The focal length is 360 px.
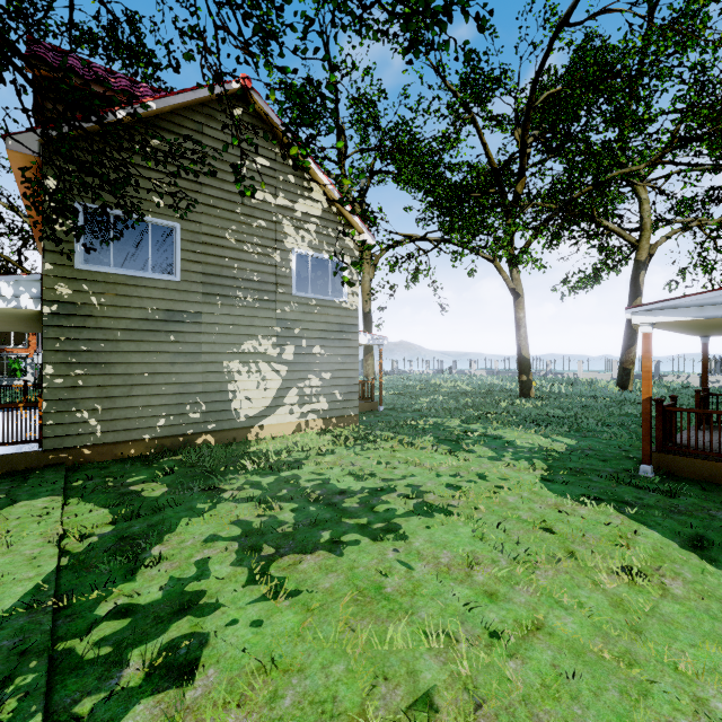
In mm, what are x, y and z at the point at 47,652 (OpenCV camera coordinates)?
(-2280, 2124, 2629)

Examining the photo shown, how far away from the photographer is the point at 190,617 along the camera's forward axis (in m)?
3.04

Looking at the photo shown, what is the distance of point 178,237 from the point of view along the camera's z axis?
8742mm

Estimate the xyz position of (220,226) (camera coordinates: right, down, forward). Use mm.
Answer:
(-3641, -3495, 9359)

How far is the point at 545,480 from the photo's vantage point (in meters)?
6.56

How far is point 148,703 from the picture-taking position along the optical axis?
7.48 feet

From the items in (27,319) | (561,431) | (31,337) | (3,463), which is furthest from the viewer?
(31,337)

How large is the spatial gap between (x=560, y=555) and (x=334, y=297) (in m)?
9.28

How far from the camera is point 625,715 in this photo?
86.7 inches

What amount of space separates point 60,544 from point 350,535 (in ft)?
11.2

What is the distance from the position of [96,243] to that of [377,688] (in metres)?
9.24

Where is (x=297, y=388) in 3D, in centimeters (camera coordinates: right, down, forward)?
(-190, 82, 1075)

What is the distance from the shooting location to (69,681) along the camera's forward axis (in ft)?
7.98

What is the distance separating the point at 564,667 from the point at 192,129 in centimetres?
1160

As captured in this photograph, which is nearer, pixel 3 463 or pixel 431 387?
pixel 3 463

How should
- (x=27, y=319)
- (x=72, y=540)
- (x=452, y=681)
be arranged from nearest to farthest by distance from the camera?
(x=452, y=681), (x=72, y=540), (x=27, y=319)

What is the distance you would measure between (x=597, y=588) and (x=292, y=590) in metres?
2.89

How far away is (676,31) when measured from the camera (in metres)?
13.5

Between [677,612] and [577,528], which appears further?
[577,528]

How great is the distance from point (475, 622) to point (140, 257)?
923cm

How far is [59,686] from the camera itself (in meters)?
2.40

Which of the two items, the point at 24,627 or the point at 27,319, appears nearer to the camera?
the point at 24,627

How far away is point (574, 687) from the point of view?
239cm
